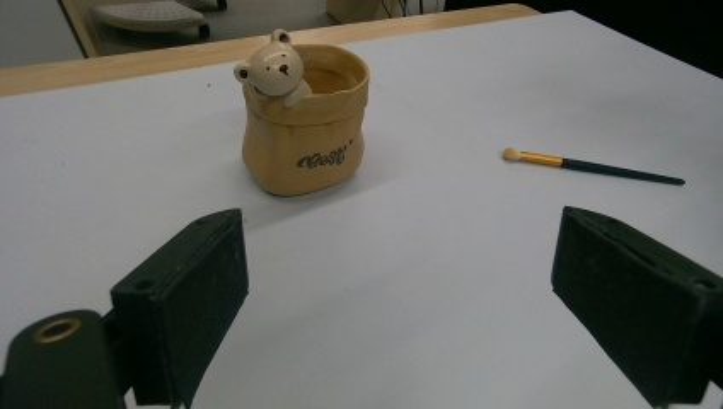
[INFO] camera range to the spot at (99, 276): 203 millimeters
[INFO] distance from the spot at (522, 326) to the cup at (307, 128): 168 millimeters
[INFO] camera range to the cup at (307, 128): 220 millimeters
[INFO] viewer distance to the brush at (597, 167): 310 millimeters
